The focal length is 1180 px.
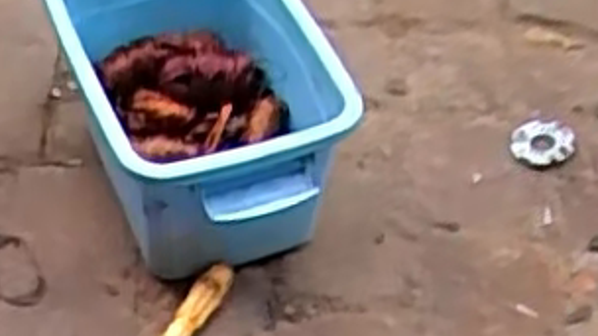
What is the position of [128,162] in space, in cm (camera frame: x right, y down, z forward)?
(-12.8, -0.5, 88.3)

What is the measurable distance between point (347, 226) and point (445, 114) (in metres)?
0.16

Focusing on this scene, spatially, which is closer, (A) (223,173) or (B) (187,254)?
(A) (223,173)

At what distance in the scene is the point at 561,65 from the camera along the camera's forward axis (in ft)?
3.72

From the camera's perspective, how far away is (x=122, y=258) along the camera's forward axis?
983 millimetres

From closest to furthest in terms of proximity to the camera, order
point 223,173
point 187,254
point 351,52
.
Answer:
point 223,173 < point 187,254 < point 351,52

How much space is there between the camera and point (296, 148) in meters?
0.89

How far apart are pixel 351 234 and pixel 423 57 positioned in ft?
0.72

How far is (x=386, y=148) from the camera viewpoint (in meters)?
1.09

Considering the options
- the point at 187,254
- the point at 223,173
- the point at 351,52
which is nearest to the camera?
the point at 223,173

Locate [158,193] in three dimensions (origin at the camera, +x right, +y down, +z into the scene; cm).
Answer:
(-10.5, 1.9, 88.1)

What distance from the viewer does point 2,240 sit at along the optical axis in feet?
3.32

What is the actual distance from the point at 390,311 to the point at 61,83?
16.06 inches

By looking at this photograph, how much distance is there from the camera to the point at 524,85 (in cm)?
112.3

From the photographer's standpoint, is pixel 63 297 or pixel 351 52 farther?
pixel 351 52

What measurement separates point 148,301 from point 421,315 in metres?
0.22

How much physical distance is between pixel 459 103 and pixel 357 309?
252 millimetres

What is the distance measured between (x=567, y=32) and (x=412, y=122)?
175 millimetres

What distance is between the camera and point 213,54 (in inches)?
40.72

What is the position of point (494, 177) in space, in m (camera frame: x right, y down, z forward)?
(0.170, 0.009, 1.061)

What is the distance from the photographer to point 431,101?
1.12 metres

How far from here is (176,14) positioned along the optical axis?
105.3cm

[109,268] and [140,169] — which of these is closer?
[140,169]
